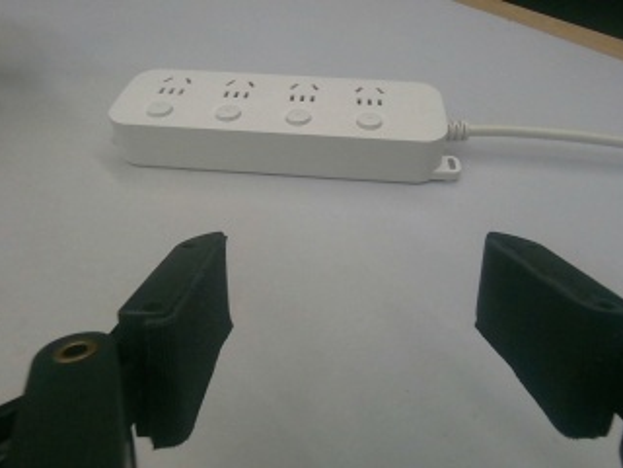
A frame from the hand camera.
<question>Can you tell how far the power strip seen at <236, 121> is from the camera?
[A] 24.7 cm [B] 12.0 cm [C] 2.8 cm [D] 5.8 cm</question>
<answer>A</answer>
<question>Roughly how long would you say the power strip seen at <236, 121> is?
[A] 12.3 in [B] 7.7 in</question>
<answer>B</answer>
